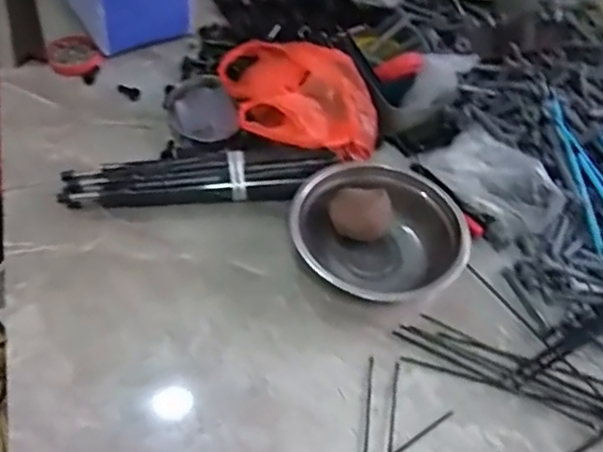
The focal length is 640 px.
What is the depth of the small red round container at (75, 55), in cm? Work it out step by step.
Edges: (47, 56), (103, 56)
True span ≈ 8.9 cm
Apparent span = 103 - 47 = 56 px
Distance from the camera = focal length · true span / apparent span = 640 · 8.9 / 56 = 101.7 cm
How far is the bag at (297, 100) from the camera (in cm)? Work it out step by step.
Edges: (217, 73), (377, 113)
True span ≈ 23.4 cm
Apparent span = √((377 - 217)² + (113 - 73)²) = 165 px
Distance from the camera = focal length · true span / apparent span = 640 · 23.4 / 165 = 90.8 cm
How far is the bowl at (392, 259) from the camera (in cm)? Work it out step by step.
Edges: (288, 231), (470, 231)
True span ≈ 22.1 cm
Apparent span = 470 - 288 = 182 px
Distance from the camera = focal length · true span / apparent span = 640 · 22.1 / 182 = 77.7 cm
